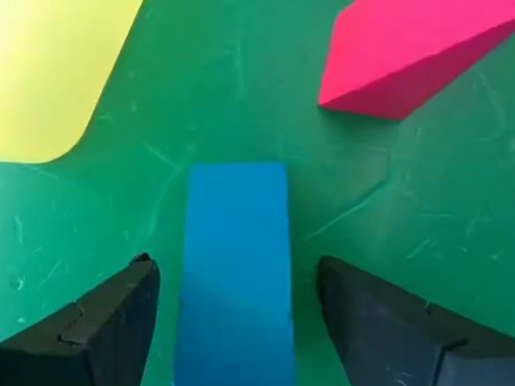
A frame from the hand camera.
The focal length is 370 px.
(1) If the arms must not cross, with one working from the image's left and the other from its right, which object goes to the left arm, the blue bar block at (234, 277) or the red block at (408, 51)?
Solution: The blue bar block.
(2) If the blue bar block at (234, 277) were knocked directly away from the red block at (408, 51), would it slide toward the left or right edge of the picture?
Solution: Left.
